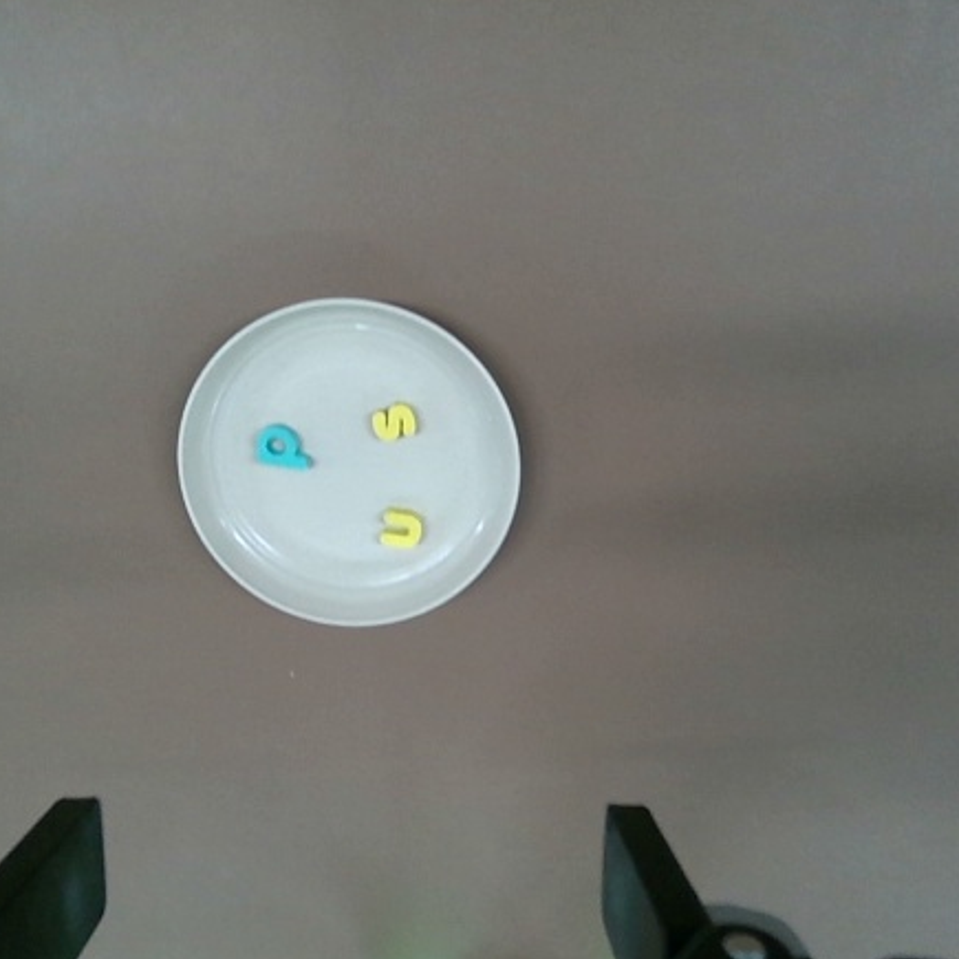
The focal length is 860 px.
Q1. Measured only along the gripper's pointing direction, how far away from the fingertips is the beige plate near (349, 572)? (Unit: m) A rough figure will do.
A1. 0.38 meters

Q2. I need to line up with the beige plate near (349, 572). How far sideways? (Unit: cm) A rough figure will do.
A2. left: 3 centimeters

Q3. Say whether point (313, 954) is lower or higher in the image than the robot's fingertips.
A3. lower

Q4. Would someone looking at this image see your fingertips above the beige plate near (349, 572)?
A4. no

